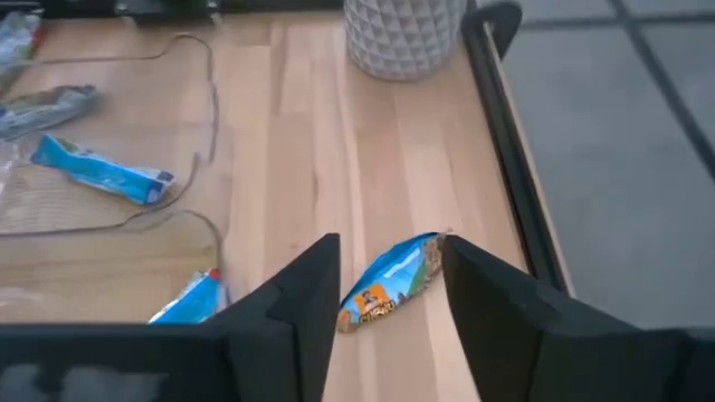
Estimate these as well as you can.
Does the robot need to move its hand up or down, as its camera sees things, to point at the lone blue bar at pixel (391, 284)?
down
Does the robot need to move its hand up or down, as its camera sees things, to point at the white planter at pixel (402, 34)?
up
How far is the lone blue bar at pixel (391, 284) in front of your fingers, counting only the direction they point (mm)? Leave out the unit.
167
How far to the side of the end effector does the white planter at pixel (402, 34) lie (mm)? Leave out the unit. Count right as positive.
34
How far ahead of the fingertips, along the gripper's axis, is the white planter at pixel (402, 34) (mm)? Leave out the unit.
300
